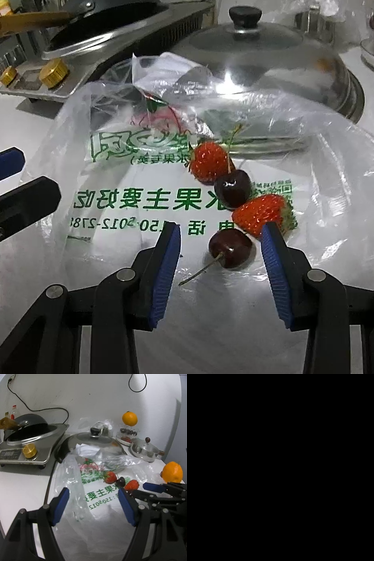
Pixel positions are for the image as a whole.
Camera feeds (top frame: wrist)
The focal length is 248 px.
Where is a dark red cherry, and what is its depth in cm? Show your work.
Pixel: (232, 248)
Opposite edges: (219, 261), (245, 235)
Size in the image = sqrt((245 - 219)**2 + (261 - 235)**2) = 37 px
True size ~ 2.3 cm
Distance = focal length * true size / size in the image = 248 * 2.3 / 37 = 15.4 cm
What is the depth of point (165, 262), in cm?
8.7
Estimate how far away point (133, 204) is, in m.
0.200
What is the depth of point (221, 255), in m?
0.147
